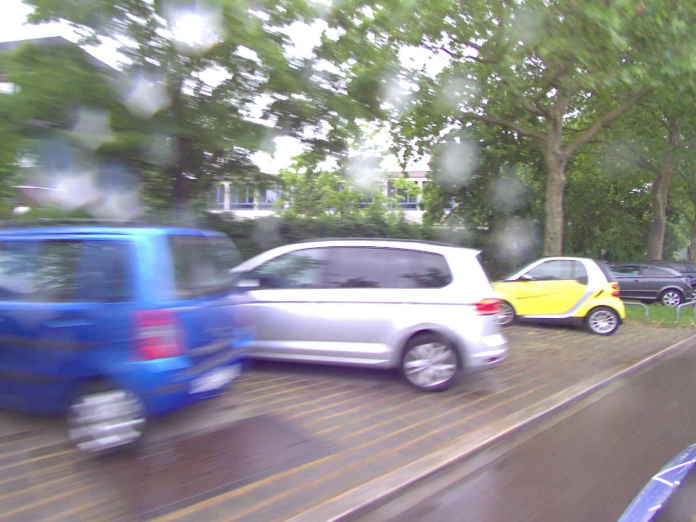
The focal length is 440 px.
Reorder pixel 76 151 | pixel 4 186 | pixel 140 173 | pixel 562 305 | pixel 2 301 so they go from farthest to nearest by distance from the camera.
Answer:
pixel 4 186 > pixel 562 305 > pixel 140 173 > pixel 76 151 > pixel 2 301

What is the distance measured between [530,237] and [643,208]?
1848 cm

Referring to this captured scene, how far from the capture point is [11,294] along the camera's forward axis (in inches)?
126

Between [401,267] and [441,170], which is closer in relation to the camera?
[401,267]

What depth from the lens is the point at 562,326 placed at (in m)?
9.78

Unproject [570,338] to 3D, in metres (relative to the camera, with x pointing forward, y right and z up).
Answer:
(9.19, 4.35, -1.47)

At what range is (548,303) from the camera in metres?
10.2

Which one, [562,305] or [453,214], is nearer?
[562,305]

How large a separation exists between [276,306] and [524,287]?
252 inches

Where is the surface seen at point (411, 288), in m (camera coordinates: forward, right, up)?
(4.99, 0.69, -0.30)

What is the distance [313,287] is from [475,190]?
1882 centimetres

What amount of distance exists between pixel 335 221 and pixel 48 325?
29.9 feet

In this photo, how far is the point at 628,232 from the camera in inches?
1268

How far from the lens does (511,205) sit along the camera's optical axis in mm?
18128

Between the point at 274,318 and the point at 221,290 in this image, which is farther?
the point at 274,318

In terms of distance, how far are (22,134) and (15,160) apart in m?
2.27

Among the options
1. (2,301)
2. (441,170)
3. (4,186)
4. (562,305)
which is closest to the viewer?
(2,301)

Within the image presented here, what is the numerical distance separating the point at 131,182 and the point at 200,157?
1483 millimetres

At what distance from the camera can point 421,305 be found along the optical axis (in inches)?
196

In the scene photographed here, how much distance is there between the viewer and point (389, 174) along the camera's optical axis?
96.8ft

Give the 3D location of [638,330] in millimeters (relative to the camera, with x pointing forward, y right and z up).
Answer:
(9836, 6034, -1383)

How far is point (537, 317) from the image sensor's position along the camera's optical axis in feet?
31.6

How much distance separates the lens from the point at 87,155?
25.3 feet
